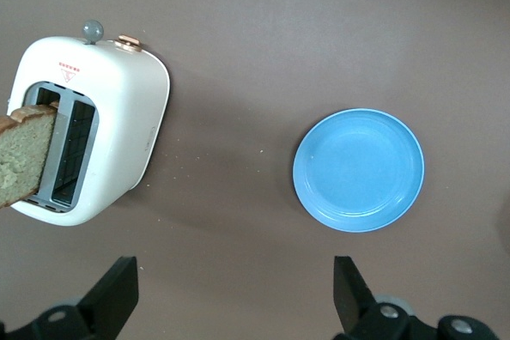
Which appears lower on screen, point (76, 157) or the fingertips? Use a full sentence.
In the photo, the fingertips appear lower than point (76, 157).
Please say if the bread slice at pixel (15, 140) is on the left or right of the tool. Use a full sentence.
With respect to the fingers, the bread slice at pixel (15, 140) is located on the left.
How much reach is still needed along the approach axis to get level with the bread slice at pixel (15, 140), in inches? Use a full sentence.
The axial distance from the jaws to the bread slice at pixel (15, 140) is 6.8 in.
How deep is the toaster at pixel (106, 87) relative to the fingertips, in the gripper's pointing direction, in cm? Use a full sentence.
The along-axis distance from the fingertips to the toaster at pixel (106, 87) works out to 20.9 cm.
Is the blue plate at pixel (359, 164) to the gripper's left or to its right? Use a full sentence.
Compared with the jaws, the blue plate at pixel (359, 164) is off to the right.
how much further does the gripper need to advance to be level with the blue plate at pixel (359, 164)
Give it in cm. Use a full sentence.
Only counting the approach direction, the blue plate at pixel (359, 164) is forward of the fingertip plane by 36.4 cm.
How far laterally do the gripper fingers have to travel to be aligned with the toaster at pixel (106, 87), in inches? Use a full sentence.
The lateral move that lines the hand up with the toaster at pixel (106, 87) is 6.1 in left.
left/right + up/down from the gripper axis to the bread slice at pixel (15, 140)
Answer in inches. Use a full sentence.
Aligning the claw with the bread slice at pixel (15, 140) in the end effector's frame takes 9.2 in left and 1.7 in up.
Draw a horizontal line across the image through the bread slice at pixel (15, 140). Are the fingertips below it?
Yes.
